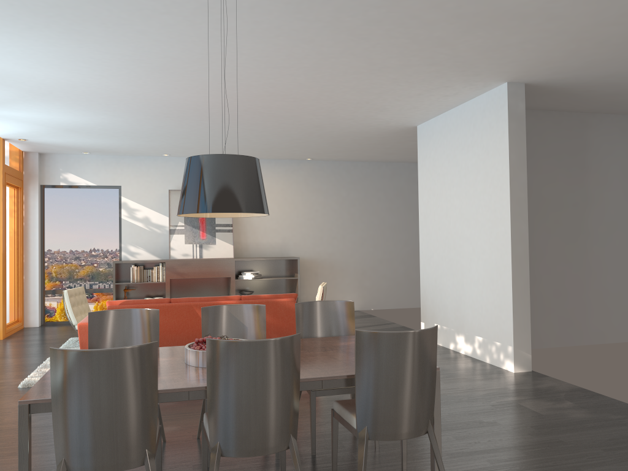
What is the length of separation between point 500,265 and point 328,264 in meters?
5.55

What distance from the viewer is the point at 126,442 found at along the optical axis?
8.18ft

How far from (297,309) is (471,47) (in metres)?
2.80

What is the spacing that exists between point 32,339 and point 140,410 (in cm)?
697

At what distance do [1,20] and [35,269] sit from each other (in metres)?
6.66

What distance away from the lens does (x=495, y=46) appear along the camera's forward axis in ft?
15.9

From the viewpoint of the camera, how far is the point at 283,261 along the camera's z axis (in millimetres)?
10910

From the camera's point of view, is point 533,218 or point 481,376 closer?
point 481,376

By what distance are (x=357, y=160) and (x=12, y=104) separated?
6.68 metres

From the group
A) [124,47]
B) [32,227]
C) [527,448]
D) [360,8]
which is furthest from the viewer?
[32,227]

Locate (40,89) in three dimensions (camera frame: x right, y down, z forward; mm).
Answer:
(-2977, -1542, 5926)

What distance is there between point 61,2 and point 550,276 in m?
6.36

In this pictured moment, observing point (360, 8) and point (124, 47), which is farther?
point (124, 47)

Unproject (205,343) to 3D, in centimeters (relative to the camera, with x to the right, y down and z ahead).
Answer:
(-68, 70, 338)

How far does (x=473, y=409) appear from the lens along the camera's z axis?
180 inches

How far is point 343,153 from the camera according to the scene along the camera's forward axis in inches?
410

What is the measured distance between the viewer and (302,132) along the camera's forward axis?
27.7ft

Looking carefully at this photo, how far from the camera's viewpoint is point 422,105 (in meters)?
6.86

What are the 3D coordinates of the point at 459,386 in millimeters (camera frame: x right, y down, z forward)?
(1424, 1524, 5316)

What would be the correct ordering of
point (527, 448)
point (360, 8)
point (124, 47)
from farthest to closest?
1. point (124, 47)
2. point (360, 8)
3. point (527, 448)

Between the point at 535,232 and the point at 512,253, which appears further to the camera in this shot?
the point at 535,232

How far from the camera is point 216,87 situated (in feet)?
19.5

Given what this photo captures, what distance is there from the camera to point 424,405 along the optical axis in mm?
2883
